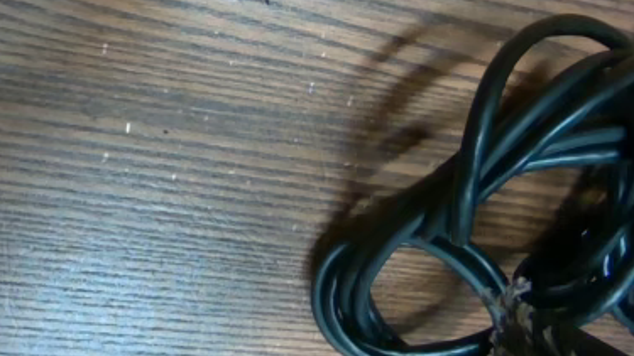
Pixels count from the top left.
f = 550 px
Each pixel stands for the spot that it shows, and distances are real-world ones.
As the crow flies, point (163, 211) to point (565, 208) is 13.6 cm.
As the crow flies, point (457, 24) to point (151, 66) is 9.0 cm.
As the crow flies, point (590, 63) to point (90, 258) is 15.0 cm.
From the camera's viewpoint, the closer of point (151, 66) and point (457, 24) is point (151, 66).
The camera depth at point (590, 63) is 15.6 cm.
